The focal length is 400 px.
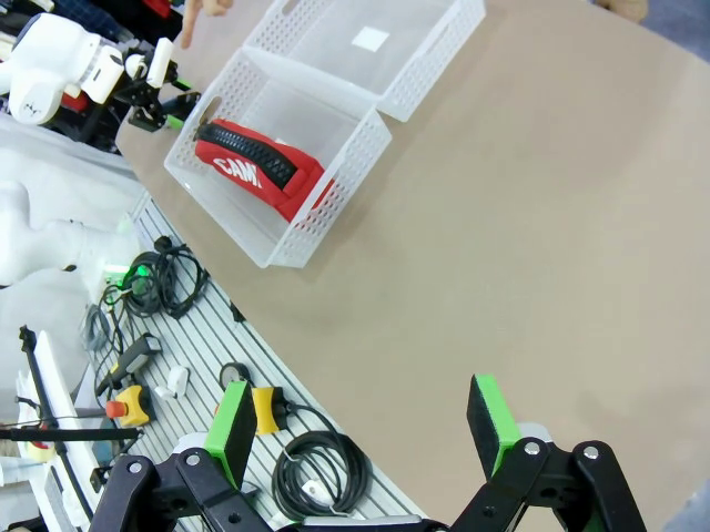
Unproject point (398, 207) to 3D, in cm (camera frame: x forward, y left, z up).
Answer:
(43.9, -4.8, 7.3)

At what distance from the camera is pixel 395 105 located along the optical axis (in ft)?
1.357

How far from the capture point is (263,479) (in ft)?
2.035

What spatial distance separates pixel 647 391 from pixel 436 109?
0.376 m

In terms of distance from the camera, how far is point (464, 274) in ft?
1.288

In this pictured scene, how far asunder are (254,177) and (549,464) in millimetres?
426

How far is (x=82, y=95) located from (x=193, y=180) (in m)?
1.564

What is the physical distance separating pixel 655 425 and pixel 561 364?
0.377 feet

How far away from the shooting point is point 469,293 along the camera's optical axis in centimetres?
38.7

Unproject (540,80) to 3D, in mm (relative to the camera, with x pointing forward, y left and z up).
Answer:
(381, -207, 216)

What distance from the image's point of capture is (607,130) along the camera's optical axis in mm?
340

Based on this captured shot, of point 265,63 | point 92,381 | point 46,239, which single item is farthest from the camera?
point 92,381

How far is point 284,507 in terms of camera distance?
551 millimetres

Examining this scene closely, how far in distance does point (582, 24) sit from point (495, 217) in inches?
10.90

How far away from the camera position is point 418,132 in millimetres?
442

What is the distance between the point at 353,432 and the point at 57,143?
2191 millimetres

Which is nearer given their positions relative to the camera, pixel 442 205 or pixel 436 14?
pixel 442 205

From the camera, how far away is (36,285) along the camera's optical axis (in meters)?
1.593

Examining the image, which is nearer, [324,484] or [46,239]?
[324,484]

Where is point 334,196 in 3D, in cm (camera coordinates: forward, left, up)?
(43.6, 2.2, 8.4)

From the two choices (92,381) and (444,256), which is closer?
(444,256)

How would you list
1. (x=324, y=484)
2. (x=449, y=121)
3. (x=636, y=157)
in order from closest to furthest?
(x=636, y=157), (x=449, y=121), (x=324, y=484)

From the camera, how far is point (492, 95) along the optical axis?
0.406 meters
